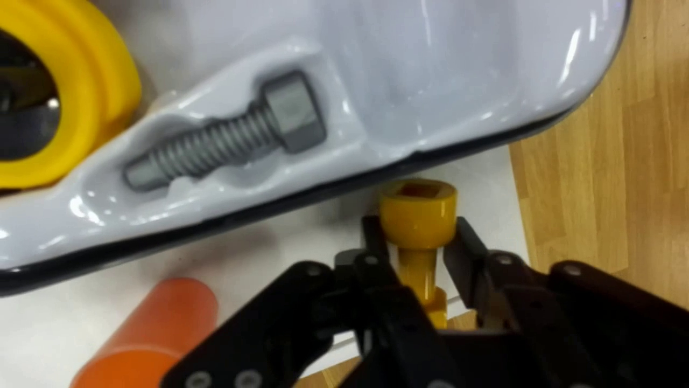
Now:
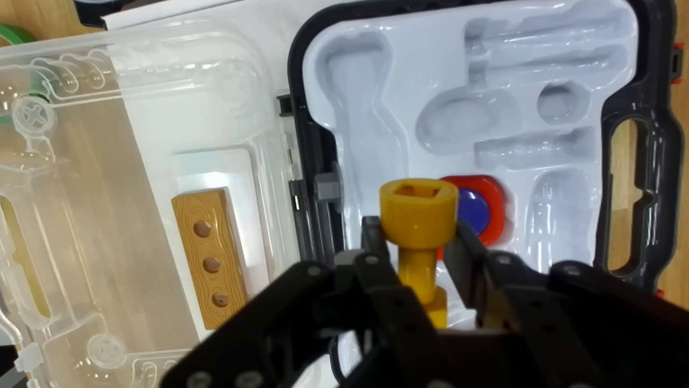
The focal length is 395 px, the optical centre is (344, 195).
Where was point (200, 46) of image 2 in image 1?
out of view
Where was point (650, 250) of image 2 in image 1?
out of view
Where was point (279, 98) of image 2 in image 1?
out of view
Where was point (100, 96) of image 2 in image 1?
out of view
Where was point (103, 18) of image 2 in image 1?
out of view
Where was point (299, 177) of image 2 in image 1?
out of view
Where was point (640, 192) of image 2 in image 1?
out of view
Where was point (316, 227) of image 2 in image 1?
out of view
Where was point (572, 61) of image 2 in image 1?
out of view
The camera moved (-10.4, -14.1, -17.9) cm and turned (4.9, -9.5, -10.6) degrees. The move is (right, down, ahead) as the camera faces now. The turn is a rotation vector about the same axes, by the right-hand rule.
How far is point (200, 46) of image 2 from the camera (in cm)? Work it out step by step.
In image 1: out of view, so can't triangulate
Estimated depth ≈ 27.5 cm
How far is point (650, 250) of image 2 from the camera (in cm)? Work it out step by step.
In image 1: out of view, so can't triangulate
Estimated depth ≈ 26.5 cm
